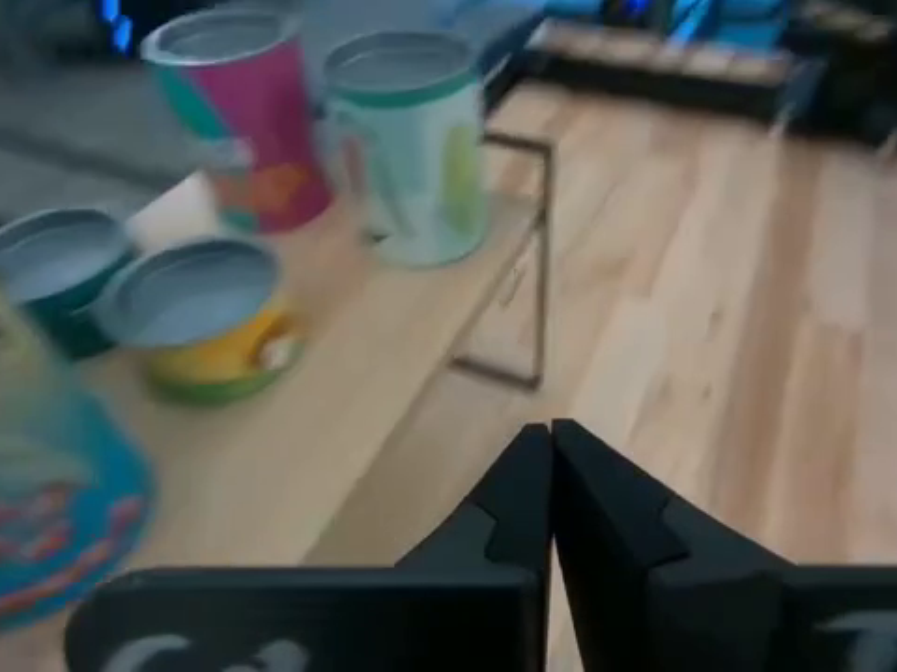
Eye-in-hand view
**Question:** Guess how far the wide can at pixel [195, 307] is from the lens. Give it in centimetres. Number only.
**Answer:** 22.5

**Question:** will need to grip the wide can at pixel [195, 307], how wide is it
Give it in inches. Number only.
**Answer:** 2.0

